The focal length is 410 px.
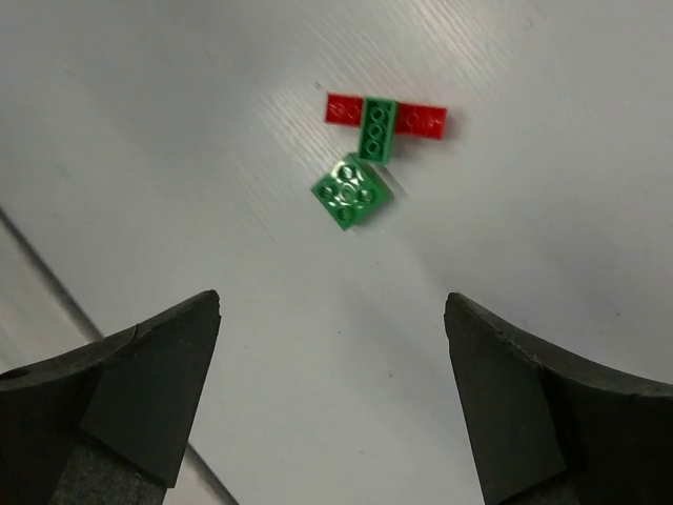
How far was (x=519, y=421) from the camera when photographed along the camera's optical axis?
8.3cm

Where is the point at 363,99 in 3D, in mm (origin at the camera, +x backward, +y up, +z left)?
(-206, 75, -9)

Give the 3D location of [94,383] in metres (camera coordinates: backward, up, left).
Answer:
(-0.077, -0.025, 0.047)

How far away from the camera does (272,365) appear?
11.81 inches

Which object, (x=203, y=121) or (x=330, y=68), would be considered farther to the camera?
(x=203, y=121)

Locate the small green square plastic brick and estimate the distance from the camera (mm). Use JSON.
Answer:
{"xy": [353, 190], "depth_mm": 227}

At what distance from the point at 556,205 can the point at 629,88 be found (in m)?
0.06

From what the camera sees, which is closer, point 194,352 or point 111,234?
point 194,352

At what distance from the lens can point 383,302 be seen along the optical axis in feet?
0.85

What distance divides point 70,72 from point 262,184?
17.2 cm

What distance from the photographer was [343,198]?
0.23m

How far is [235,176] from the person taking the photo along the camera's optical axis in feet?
0.89

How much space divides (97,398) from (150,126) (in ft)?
0.83

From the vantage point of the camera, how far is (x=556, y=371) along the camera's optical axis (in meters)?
0.08

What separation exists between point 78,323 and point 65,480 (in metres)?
0.34

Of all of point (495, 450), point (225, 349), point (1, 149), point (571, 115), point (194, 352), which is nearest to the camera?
point (495, 450)

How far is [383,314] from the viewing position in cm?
26.1

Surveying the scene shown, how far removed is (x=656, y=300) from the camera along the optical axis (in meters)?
0.21
